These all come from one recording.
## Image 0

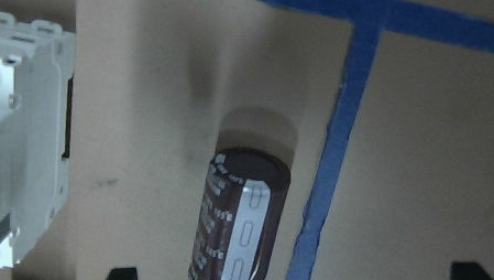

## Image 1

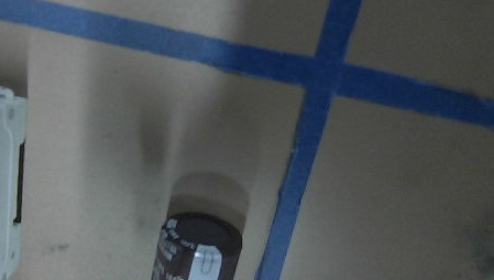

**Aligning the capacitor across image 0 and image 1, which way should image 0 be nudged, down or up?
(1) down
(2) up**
(1) down

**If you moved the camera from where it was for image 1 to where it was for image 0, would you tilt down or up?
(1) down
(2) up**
(1) down

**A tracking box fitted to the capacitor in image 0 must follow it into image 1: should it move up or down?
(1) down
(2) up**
(1) down

